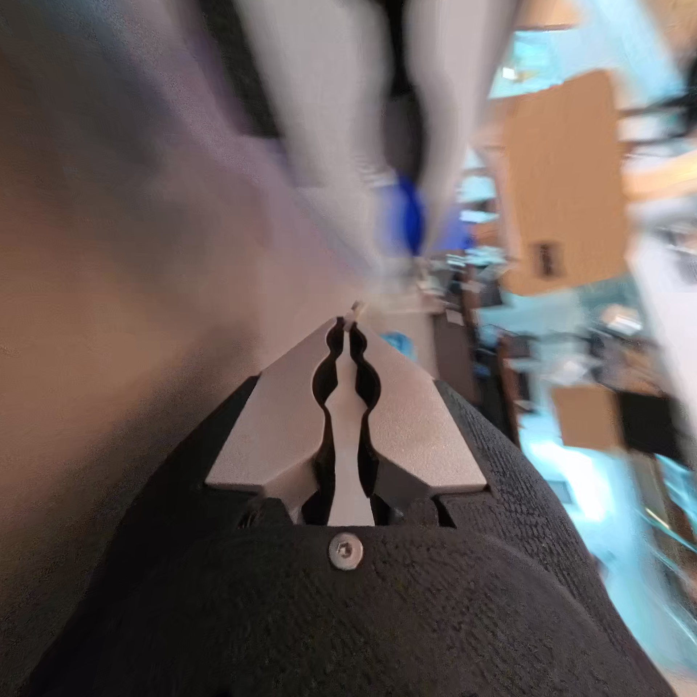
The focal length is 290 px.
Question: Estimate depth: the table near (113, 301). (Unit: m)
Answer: 0.089 metres

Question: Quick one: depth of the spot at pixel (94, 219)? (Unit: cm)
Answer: 8.8 centimetres

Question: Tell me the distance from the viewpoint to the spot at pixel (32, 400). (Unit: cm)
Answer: 7.0 centimetres

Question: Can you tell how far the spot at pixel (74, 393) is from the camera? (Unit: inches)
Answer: 3.0 inches

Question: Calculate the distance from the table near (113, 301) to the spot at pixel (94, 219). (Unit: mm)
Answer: 25 millimetres

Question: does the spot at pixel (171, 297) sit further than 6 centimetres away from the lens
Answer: Yep

